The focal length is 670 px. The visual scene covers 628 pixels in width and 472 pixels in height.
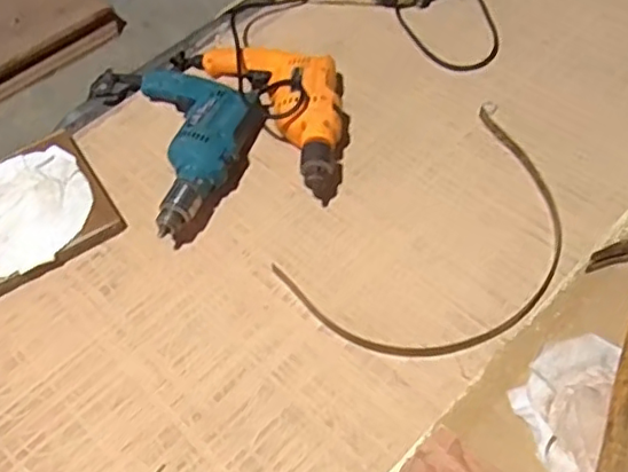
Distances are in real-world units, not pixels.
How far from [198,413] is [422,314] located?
0.853ft

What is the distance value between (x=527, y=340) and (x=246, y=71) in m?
0.516

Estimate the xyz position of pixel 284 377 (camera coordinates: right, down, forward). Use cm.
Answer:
(-3.1, 15.0, 70.7)

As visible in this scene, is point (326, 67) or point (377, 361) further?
point (326, 67)

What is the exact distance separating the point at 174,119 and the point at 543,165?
1.623 feet

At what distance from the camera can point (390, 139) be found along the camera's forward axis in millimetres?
893

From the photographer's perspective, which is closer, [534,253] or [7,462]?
[7,462]

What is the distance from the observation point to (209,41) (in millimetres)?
1025

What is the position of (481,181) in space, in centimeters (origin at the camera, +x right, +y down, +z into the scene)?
(21.0, -6.8, 83.8)

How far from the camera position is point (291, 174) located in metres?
0.868

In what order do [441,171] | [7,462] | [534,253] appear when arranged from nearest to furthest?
[7,462], [534,253], [441,171]

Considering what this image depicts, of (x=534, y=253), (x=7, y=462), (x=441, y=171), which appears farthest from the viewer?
(x=441, y=171)

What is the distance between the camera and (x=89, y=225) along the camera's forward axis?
2.703 ft

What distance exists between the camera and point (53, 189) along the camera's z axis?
33.35 inches

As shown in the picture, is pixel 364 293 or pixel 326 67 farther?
pixel 326 67

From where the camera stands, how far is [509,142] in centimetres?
86.4

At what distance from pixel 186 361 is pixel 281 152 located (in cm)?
31.3

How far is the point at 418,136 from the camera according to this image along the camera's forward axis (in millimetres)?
890

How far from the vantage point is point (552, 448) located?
62.9 centimetres

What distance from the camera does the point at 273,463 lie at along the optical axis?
657 mm

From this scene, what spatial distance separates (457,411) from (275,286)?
0.244 metres

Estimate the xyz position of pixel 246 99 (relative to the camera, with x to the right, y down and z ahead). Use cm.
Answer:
(-8.8, -17.9, 87.5)

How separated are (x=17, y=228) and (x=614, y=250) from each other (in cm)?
70.2
